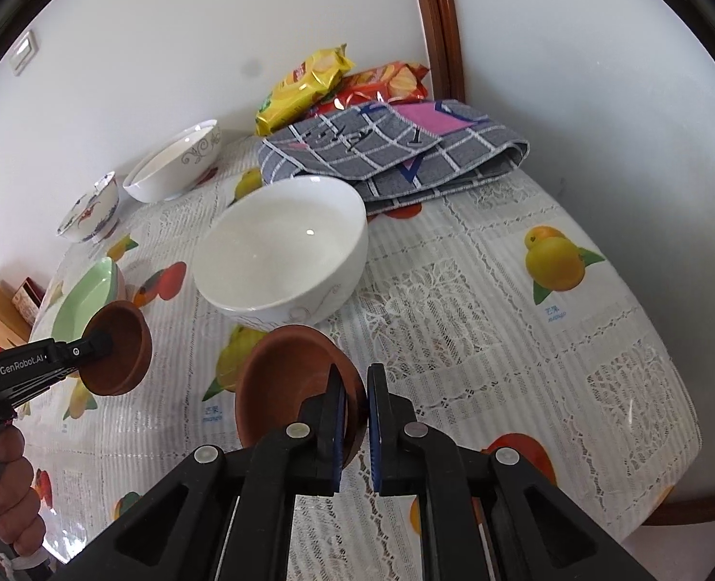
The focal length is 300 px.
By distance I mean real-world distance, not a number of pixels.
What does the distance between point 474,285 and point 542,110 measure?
34.2cm

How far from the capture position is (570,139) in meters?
0.29

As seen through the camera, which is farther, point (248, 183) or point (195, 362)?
point (248, 183)

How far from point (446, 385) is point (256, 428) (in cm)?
10.7

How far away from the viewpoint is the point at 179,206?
357 millimetres

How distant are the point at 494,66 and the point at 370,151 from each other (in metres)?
0.33

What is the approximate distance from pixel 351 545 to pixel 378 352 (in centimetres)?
12.0

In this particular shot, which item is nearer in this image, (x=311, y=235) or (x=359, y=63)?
(x=311, y=235)

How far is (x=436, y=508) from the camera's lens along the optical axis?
0.05 metres

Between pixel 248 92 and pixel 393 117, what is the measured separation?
1.132 ft

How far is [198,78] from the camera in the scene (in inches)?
15.47

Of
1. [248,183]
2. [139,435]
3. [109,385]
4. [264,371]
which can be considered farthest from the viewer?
[248,183]

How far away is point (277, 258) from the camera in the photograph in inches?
8.85

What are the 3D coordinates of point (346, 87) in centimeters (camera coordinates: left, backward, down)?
(1.7, -37.6, -31.1)

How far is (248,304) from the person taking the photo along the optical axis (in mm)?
194

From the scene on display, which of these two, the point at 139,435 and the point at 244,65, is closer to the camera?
the point at 139,435

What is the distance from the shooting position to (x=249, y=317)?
15.5 cm

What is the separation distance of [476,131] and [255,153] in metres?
0.33

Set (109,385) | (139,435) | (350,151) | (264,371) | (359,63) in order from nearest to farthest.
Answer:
(264,371) → (109,385) → (139,435) → (350,151) → (359,63)

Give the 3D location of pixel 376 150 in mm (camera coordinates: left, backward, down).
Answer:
(-20, -283, -145)

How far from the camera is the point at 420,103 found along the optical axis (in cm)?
32.6

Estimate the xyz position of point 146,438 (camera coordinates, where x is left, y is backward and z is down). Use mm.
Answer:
(168, -170, 116)

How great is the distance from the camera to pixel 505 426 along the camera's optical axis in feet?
0.46
